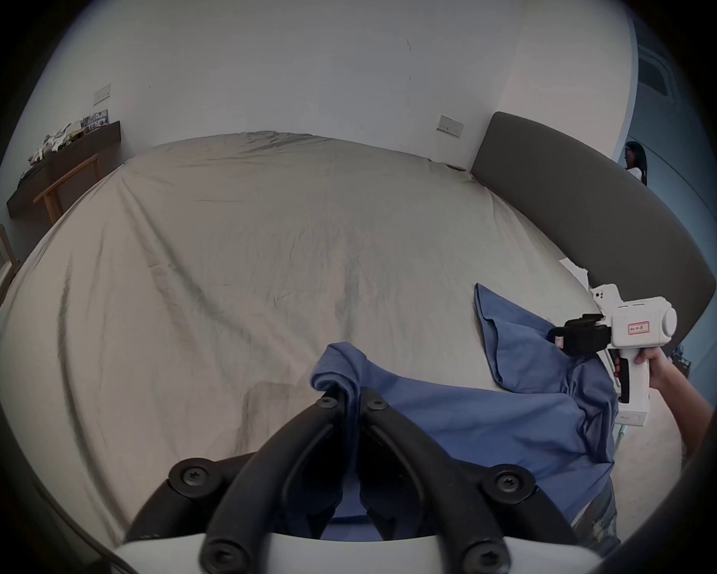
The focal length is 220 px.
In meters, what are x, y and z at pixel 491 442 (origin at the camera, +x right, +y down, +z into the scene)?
(0.130, 0.151, 0.152)

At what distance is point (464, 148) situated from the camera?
1134 millimetres

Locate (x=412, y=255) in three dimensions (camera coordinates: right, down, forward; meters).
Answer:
(0.086, -0.051, 0.342)

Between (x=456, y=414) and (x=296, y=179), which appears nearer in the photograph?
(x=456, y=414)

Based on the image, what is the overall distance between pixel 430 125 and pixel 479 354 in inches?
51.95

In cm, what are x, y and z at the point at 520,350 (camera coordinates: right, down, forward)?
(21.8, 8.4, 23.5)

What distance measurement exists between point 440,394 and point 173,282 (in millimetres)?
314

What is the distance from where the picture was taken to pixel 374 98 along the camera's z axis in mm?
875

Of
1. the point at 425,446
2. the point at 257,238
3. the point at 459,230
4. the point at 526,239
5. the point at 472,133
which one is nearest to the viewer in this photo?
the point at 425,446

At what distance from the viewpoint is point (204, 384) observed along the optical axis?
144mm

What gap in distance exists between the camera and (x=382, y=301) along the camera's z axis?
0.845ft

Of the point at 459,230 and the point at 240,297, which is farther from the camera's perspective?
the point at 459,230

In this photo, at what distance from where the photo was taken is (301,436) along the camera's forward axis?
0.062 meters

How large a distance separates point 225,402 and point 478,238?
0.561m

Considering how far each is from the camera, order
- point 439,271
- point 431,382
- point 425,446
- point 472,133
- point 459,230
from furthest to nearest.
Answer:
point 472,133 > point 459,230 > point 439,271 > point 431,382 > point 425,446

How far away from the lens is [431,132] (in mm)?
1050

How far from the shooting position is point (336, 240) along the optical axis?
325 millimetres

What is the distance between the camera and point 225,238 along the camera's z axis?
276mm

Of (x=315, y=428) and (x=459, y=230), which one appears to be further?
(x=459, y=230)

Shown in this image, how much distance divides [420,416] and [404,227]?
33.1cm

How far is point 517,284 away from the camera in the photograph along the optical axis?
372mm

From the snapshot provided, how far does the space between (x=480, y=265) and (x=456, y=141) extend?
47.12 inches

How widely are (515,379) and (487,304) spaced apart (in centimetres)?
12.1
